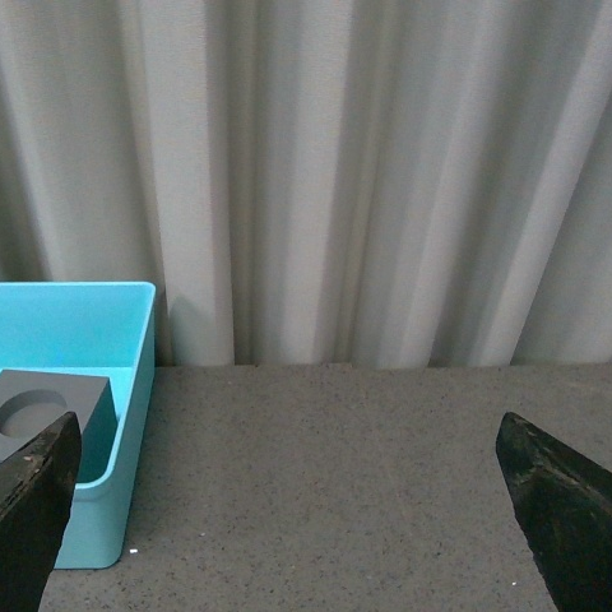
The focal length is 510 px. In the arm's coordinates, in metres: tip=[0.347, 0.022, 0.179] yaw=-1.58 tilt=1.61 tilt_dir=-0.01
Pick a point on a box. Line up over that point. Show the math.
Box: at (115, 509)
Going straight down, the gripper lands: below the image
Error right in the image ≈ -0.094 m
Error up in the image ≈ 0.153 m
Image right, in the arm's axes = (cos(yaw), sin(yaw)) = (cos(-1.58), sin(-1.58)) = (-0.009, -1.000)
Image up, in the arm's axes = (-sin(yaw), cos(yaw)) = (1.000, -0.009)
Move = error right * image right + error up * image up = -0.094 * (-0.009, -1.000) + 0.153 * (1.000, -0.009) = (0.154, 0.093) m
Goal = tip + move = (0.347, 0.022) + (0.154, 0.093) = (0.501, 0.115) m
Distance to move = sqrt(0.154^2 + 0.093^2) = 0.180 m
Lined up to begin with (within 0.02 m)? 0.180 >= 0.02, so no
